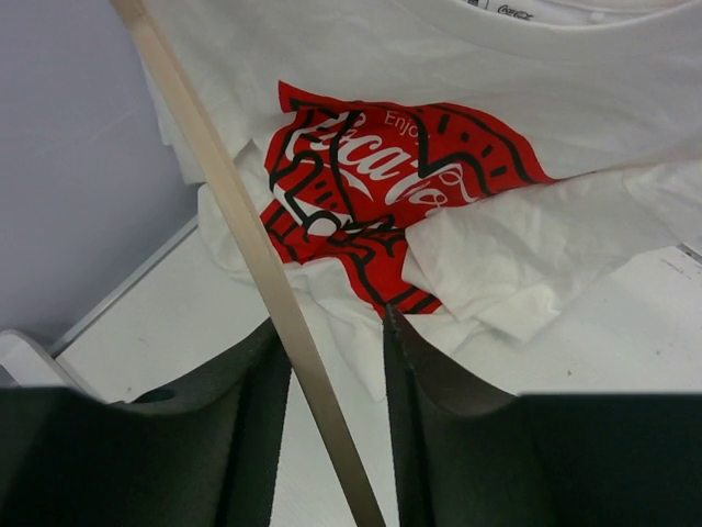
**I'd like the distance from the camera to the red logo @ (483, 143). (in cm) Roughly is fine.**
approx. 30 centimetres

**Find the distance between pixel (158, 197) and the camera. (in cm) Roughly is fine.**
approx. 46 centimetres

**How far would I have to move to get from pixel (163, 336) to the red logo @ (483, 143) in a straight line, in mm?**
approx. 351 millimetres

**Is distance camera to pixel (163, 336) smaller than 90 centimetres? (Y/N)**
Y

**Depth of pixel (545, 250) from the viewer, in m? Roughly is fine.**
approx. 0.33 metres

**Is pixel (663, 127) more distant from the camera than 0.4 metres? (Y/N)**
N

